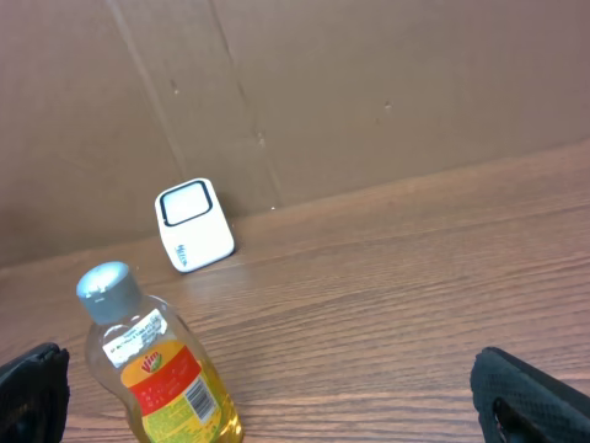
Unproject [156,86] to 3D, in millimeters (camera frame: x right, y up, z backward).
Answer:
(-210, 204, -594)

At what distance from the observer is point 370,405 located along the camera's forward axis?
28.9 cm

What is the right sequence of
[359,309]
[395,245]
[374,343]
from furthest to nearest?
1. [395,245]
2. [359,309]
3. [374,343]

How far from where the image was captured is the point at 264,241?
0.563m

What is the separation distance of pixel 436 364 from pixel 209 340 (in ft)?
0.725

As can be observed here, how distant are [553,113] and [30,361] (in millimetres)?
630

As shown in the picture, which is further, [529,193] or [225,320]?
[529,193]

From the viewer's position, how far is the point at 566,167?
497mm

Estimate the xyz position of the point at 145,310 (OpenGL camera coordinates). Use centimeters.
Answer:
(-8.8, -5.2, -23.0)

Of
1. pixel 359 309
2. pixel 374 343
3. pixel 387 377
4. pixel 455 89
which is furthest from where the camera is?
pixel 455 89

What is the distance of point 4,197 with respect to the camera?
743 mm

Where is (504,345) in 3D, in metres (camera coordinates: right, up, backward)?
(0.156, -0.092, -0.300)

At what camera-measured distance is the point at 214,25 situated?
541mm

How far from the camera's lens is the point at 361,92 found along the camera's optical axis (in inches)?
21.96

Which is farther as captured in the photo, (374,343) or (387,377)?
(374,343)

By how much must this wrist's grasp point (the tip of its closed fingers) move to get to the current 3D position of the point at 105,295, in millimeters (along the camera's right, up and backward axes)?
(-99, -6, -117)

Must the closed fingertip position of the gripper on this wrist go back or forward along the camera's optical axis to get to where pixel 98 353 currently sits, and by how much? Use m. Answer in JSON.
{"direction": "forward", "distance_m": 0.127}

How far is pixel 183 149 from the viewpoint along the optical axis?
2.092 feet

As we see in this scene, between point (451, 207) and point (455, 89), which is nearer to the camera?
point (451, 207)

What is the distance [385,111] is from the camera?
565mm

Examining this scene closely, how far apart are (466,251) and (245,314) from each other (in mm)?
239

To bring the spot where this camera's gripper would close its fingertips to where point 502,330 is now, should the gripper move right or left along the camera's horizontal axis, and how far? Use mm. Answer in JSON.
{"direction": "right", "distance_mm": 164}

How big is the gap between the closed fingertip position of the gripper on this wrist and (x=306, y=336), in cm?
28.6

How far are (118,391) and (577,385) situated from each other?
0.284 m

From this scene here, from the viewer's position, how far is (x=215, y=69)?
57.0 centimetres

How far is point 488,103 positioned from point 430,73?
0.089m

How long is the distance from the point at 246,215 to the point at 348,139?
209 millimetres
